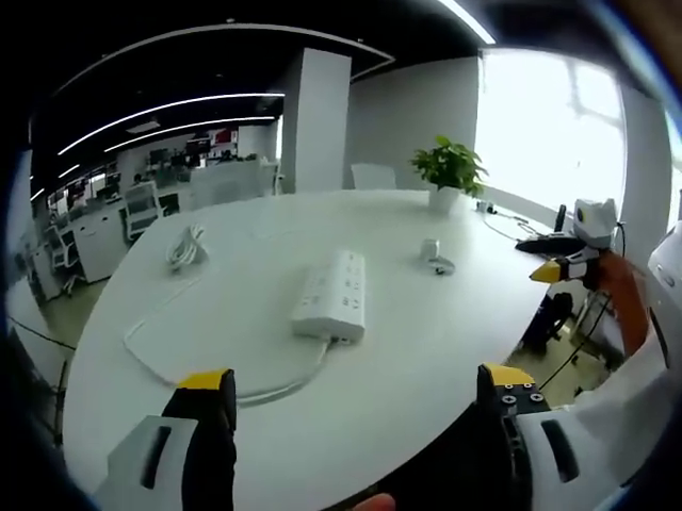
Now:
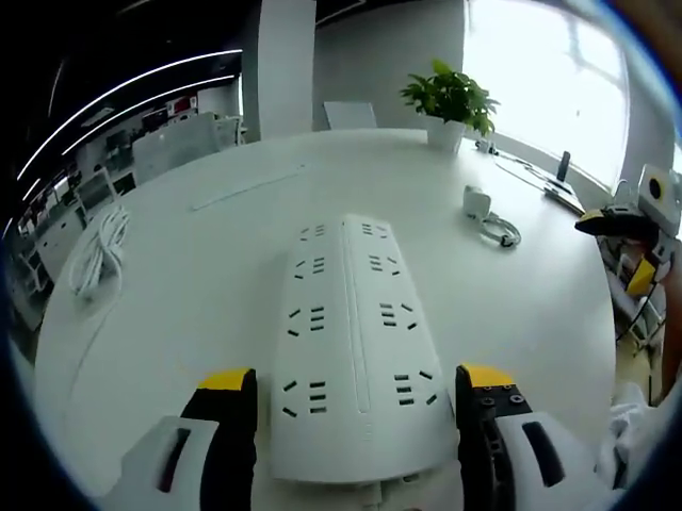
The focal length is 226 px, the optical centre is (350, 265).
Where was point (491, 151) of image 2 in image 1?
[490, 210]
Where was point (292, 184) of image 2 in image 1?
[318, 232]
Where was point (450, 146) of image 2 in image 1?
[443, 208]
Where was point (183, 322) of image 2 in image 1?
[255, 286]
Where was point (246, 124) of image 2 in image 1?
[284, 171]
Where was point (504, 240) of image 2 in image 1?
[438, 269]
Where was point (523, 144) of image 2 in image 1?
[528, 200]
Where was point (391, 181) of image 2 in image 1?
[382, 235]
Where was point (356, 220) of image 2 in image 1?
[347, 253]
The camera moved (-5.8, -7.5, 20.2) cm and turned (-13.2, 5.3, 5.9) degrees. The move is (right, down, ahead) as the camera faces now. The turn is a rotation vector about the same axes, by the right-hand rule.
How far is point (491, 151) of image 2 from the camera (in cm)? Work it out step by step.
Same point in image 1: (490, 210)
Lens distortion: too large to triangulate
Depth by eye: about 89.2 cm
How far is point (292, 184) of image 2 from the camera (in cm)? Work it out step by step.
Same point in image 1: (318, 232)
Lens distortion: small
Corrected for the turn = (318, 232) rotated by (13.2, -5.3, -5.9) degrees = (287, 180)
Shift in x = 287 - 292 = -5 px, too small to triangulate
Depth by eye: about 35.5 cm
